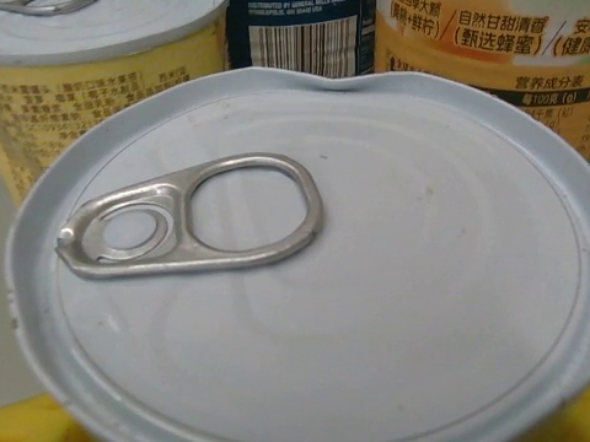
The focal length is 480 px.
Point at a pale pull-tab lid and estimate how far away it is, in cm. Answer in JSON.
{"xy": [132, 231], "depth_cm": 5.6}
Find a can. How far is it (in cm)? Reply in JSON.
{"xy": [366, 329], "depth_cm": 4.6}
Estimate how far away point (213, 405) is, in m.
0.04
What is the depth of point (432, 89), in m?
0.08
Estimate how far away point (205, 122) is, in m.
0.08
